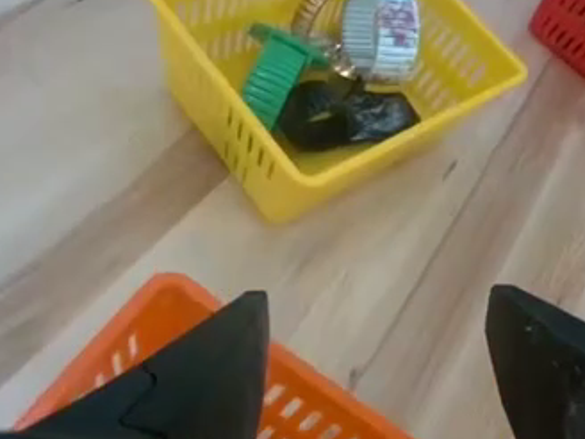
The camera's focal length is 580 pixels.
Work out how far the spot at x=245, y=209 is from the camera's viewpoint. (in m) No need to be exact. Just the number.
0.26
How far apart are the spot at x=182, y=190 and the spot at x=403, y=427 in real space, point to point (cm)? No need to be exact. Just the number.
14
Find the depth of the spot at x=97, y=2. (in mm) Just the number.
296
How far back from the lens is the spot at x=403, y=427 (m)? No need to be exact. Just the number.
0.23
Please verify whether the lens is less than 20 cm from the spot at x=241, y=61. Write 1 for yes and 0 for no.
0
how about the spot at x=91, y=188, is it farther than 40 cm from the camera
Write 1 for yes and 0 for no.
0
